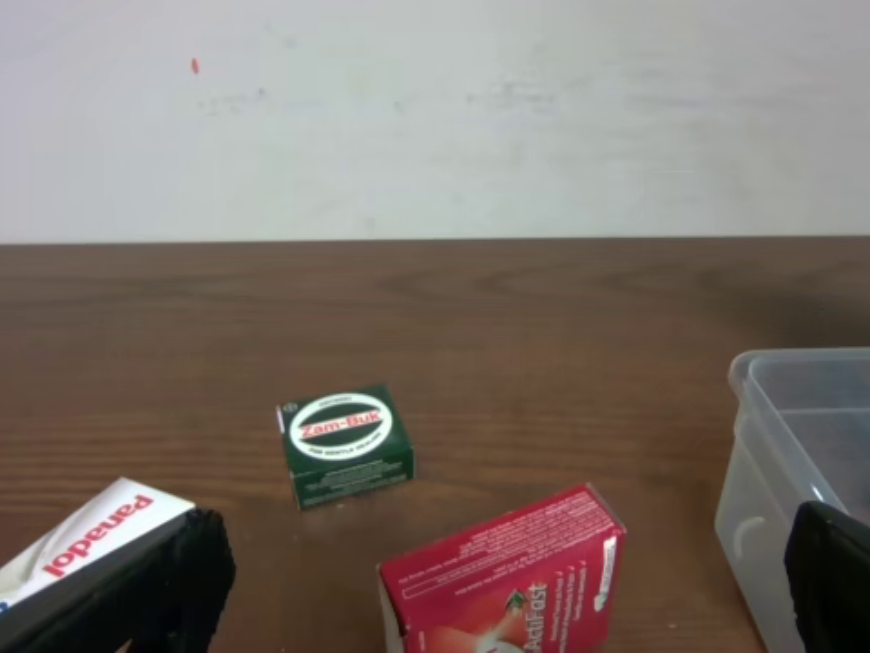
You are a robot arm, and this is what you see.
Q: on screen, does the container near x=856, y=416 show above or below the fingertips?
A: above
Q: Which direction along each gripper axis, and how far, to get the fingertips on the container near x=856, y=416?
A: 0.180 m to the right, then 0.095 m down, then 0.172 m forward
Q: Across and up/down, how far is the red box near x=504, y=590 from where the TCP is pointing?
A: 0.003 m to the right, then 0.092 m down
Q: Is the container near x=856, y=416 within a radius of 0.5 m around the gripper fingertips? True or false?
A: true
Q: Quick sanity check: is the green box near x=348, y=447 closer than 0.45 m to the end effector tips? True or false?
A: true
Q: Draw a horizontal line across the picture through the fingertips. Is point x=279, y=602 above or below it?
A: below
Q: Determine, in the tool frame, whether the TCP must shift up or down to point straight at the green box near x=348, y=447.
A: down
